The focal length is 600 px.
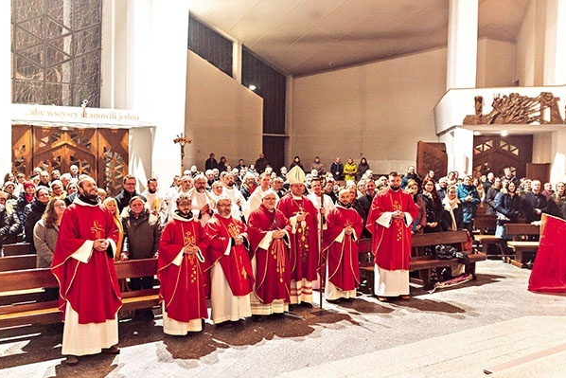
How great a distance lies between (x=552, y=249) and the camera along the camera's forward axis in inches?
354

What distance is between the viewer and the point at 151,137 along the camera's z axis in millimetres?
15535

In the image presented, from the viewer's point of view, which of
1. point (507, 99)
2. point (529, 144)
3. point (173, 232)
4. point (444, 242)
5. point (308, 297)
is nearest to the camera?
point (173, 232)

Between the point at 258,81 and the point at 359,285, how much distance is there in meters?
17.3

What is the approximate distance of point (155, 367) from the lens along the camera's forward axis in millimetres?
5579

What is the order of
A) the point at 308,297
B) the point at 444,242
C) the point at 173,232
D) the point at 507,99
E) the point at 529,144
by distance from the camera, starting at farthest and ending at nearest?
the point at 529,144 → the point at 507,99 → the point at 444,242 → the point at 308,297 → the point at 173,232

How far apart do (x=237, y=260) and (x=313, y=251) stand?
1.47 metres

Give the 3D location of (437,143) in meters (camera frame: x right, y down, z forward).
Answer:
(4.71, -1.38, 18.21)

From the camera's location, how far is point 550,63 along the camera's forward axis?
17.3 metres

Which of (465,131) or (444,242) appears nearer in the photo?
(444,242)

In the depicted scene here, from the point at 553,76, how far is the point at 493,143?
3330 millimetres

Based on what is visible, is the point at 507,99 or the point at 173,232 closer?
the point at 173,232

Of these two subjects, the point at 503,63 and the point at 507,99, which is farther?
the point at 503,63

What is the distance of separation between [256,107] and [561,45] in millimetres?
11561

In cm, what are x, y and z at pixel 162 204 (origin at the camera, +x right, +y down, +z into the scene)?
(-205, 26, 1018)

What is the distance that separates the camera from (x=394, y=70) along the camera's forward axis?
23.8m

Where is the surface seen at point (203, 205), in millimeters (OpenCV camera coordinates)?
(-1171, 238, 8876)

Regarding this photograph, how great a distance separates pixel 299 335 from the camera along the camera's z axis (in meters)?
6.64

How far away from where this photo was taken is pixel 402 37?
22045 millimetres

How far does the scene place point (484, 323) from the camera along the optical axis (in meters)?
7.20

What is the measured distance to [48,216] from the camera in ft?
21.4

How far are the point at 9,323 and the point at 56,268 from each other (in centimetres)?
74

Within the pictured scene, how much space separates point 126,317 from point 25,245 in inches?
65.8
